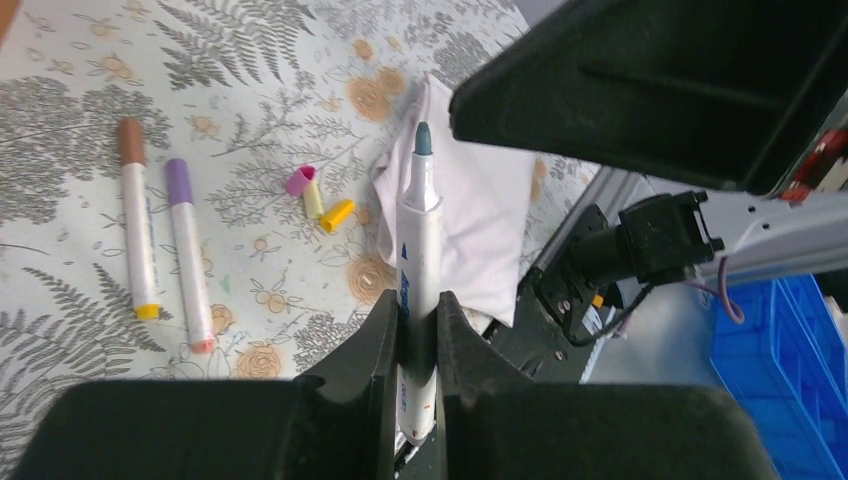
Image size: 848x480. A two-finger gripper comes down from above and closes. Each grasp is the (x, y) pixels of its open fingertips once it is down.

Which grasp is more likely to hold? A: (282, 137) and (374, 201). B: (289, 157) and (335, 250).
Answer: B

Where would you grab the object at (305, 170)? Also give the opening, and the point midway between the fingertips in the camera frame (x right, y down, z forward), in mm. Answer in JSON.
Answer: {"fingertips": [[264, 175], [368, 222]], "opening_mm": 87, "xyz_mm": [-81, -32, 326]}

